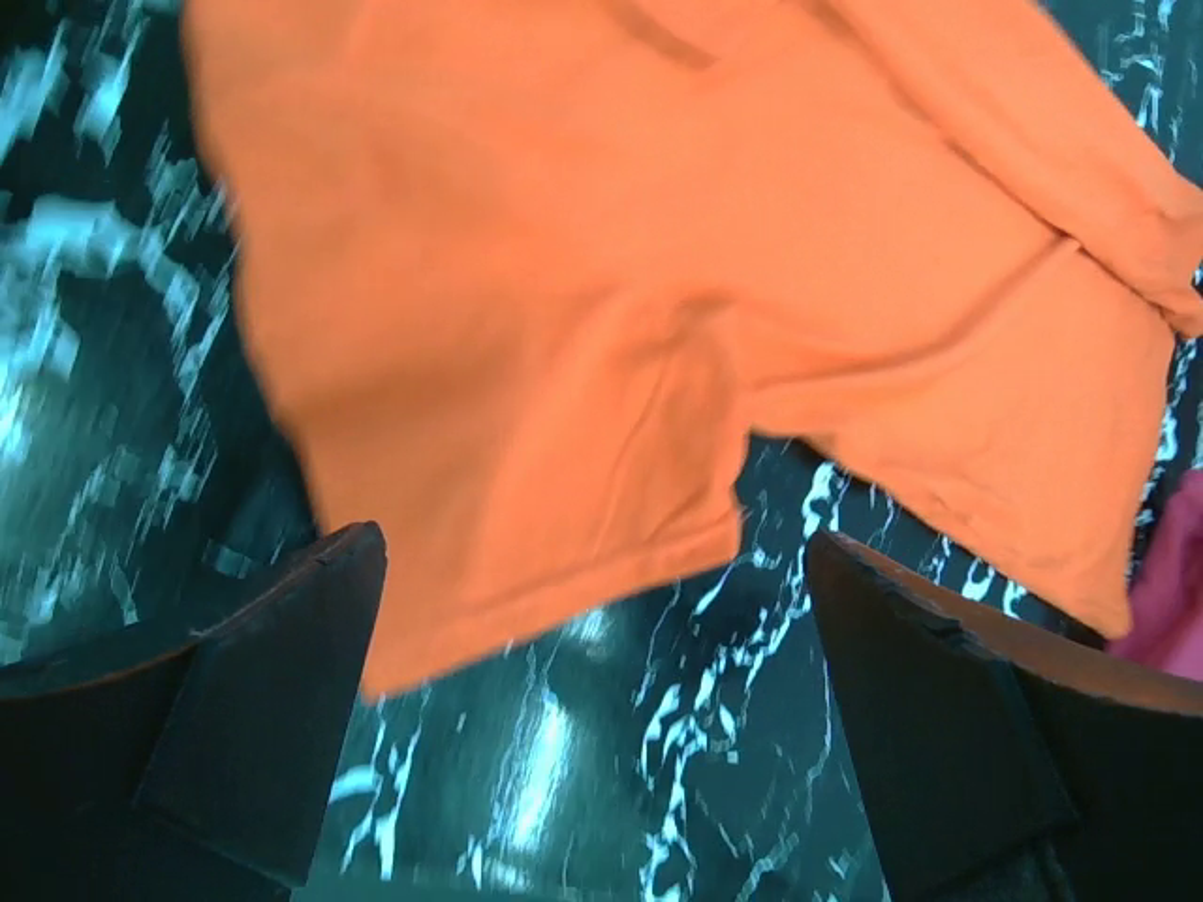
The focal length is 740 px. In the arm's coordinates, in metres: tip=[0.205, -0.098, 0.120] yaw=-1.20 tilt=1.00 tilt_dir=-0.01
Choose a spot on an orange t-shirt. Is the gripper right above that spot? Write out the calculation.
Orange t-shirt: at (566, 245)
Going straight down, the gripper lands at: (432, 523)
Error right in the image: about 0.047 m
Error up in the image: about 0.100 m
Image right, in the arm's axes = (cos(yaw), sin(yaw)) = (cos(-1.20), sin(-1.20)) = (0.362, -0.932)
Image up, in the arm's axes = (-sin(yaw), cos(yaw)) = (0.932, 0.362)
Move = error right * image right + error up * image up = 0.047 * (0.362, -0.932) + 0.100 * (0.932, 0.362) = (0.110, -0.008) m
Target = tip + move = (0.205, -0.098) + (0.110, -0.008) = (0.315, -0.106) m
Length of the move = sqrt(0.110^2 + (-0.008)^2) = 0.110 m
Lined up (within 0.02 m)? 0.110 >= 0.02, so no
